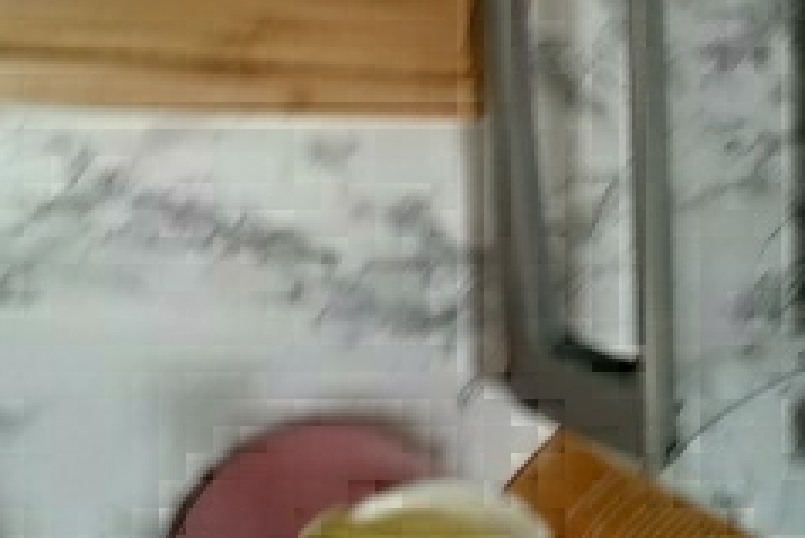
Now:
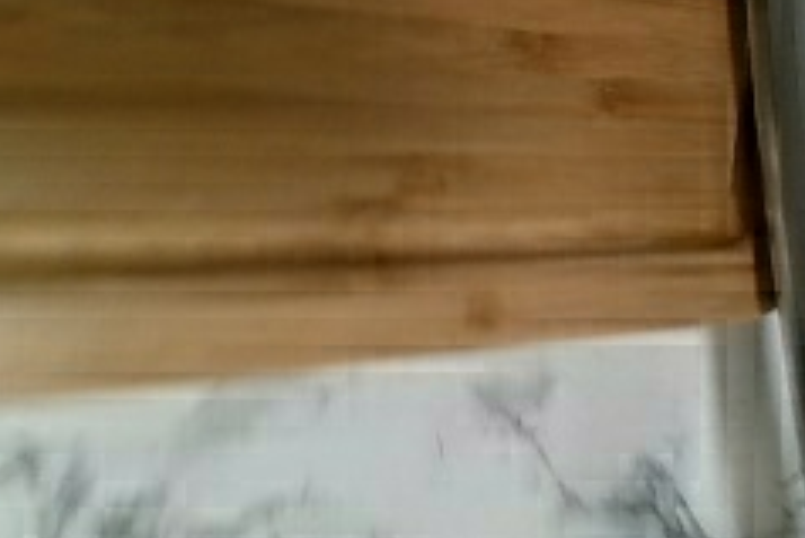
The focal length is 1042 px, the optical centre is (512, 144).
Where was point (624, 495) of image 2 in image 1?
[397, 211]
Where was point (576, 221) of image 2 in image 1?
[361, 56]
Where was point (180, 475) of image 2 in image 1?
[143, 165]
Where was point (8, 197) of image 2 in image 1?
[61, 21]
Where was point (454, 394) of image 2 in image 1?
[295, 145]
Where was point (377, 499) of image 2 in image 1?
[248, 193]
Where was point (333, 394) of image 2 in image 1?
[226, 137]
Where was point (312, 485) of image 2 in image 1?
[213, 181]
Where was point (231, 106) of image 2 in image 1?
out of view
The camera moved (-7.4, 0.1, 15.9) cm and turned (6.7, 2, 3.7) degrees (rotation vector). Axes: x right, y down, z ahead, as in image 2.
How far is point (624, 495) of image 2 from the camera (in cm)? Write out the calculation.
In image 1: (397, 211)
Lens distortion: small
Corrected for the turn = (397, 211) rotated by (-6.7, -2, -3.7) degrees = (367, 344)
Shift in x = 367 - 624 = -257 px
Pixels from centre = 367 - 512 = -145 px
Depth = (focal length * move right - pixels from centre * move ahead) / shift = (1042 * (-7.4) - (-145) * 15.9) / (-257) = (-7710.8 - (-2305.5)) / (-257) = -5405.3 / (-257) = 21.0 cm
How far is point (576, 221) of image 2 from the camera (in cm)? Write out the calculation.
In image 1: (361, 56)
Lens distortion: small
Corrected for the turn = (361, 56) rotated by (-6.7, -2, -3.7) degrees = (323, 189)
Shift in x = 323 - 576 = -253 px
Pixels from centre = 323 - 512 = -189 px
Depth = (focal length * move right - pixels from centre * move ahead) / shift = (1042 * (-7.4) - (-189) * 15.9) / (-253) = (-7710.8 - (-3005.1)) / (-253) = -4705.7 / (-253) = 18.6 cm
